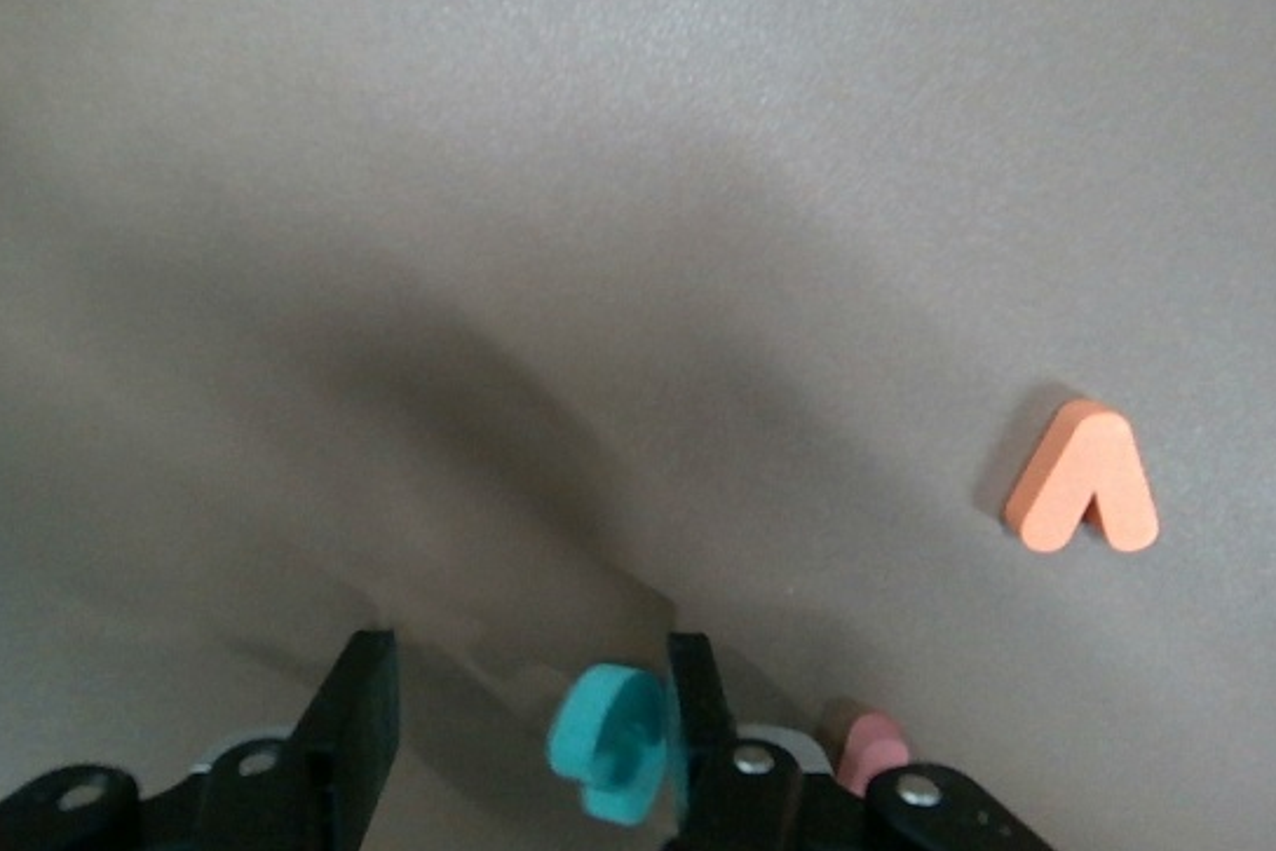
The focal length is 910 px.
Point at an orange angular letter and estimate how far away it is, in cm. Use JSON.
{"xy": [1084, 467], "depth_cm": 14.4}
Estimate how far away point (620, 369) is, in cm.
14.7
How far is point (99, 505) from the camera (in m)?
0.152
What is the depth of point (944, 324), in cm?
14.5
